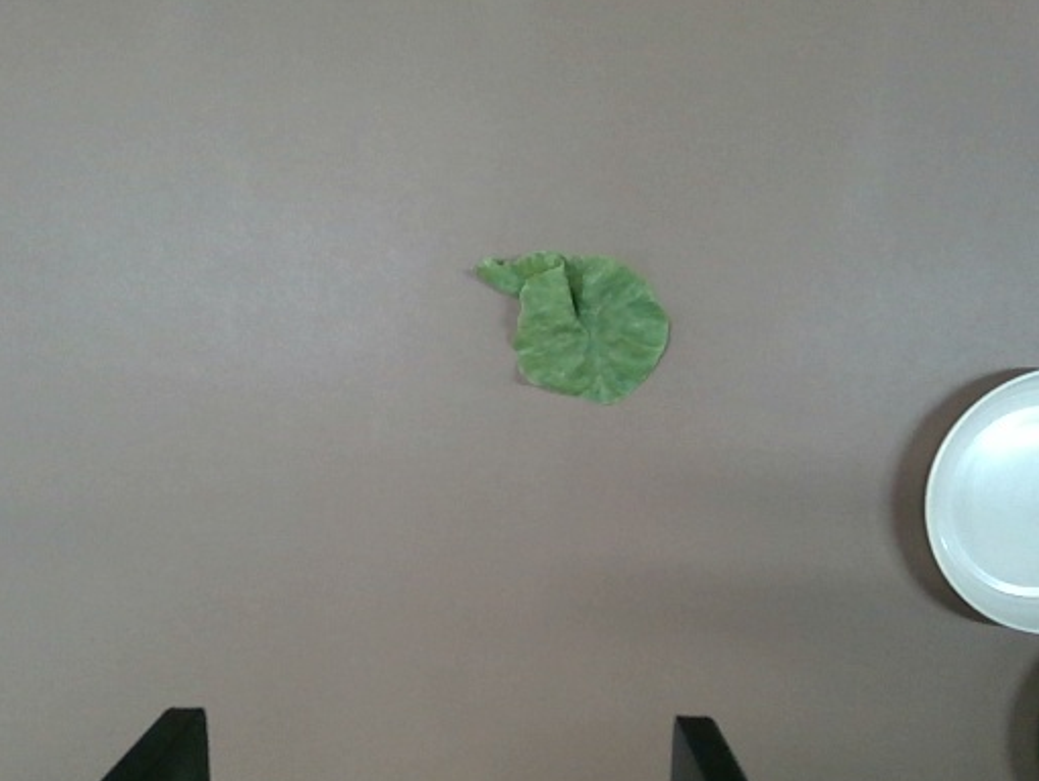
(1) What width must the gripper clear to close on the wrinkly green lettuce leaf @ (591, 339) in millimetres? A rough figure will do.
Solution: 108
